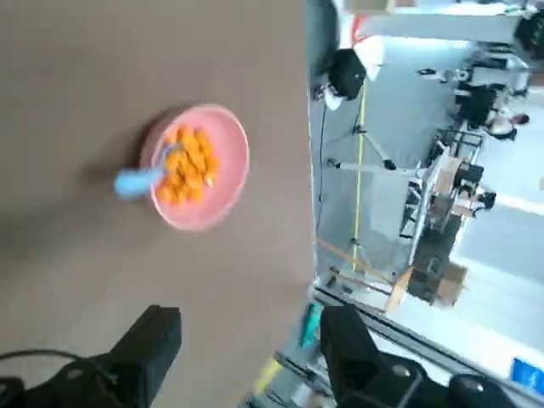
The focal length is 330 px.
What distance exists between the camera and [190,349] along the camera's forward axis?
20.95 inches

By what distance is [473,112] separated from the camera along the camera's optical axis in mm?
6079

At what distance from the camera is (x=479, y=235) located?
5244 mm

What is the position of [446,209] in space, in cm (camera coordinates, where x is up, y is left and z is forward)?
(-1.5, -125.0, 237.6)

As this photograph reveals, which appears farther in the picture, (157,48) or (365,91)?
(365,91)

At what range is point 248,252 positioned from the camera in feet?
1.906

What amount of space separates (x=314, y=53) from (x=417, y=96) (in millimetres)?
2841

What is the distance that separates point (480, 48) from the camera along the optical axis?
647.2cm

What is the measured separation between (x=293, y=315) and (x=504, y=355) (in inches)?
146.51

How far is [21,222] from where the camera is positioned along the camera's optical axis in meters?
0.276

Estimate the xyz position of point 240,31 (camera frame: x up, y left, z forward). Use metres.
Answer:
(0.218, 0.043, 0.403)

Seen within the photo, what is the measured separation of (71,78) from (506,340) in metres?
4.601

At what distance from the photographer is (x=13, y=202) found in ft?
0.873

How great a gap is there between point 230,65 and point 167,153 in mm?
148

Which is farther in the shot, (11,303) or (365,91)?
(365,91)

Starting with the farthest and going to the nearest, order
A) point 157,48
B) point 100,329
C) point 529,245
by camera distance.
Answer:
point 529,245, point 100,329, point 157,48

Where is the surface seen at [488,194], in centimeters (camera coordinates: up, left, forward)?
(18.3, -295.2, 450.6)

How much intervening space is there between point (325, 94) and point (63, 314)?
6.424 feet

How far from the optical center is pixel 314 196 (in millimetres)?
2615

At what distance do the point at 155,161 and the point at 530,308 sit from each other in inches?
211.71

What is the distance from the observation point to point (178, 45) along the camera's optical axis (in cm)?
34.1

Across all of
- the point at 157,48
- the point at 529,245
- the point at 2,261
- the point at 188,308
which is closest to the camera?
the point at 2,261
